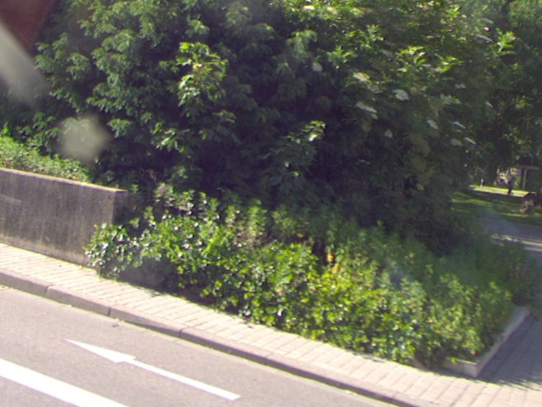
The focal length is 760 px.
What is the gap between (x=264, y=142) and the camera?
8.40 meters

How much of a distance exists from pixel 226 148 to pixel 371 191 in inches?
89.4

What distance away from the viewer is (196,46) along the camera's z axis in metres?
8.13

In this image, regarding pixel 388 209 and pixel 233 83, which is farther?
pixel 388 209

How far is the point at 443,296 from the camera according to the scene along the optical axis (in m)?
7.30

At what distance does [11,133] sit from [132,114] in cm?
341

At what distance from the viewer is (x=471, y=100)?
10341 millimetres

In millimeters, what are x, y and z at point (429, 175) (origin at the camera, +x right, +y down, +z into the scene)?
(1728, -313, 8716)

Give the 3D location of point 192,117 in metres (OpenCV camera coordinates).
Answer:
(-0.88, -0.92, 8.30)

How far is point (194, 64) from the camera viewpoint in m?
7.78

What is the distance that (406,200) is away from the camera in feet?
32.4

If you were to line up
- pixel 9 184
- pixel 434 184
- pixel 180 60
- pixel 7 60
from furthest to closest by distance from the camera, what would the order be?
pixel 7 60 > pixel 434 184 > pixel 9 184 > pixel 180 60

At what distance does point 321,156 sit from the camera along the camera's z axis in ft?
29.9

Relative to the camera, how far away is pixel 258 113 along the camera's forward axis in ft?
26.8

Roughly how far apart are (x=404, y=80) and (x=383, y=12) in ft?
4.25

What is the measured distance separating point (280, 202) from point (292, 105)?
52.6 inches

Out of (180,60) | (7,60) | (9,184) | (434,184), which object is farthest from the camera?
(7,60)

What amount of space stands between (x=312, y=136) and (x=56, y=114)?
359 cm

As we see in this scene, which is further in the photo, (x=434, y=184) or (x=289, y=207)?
(x=434, y=184)

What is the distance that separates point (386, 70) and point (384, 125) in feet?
2.56

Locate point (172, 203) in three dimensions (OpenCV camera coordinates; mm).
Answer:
(-1101, -1, 8352)

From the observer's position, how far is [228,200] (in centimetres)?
799

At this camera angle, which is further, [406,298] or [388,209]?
[388,209]
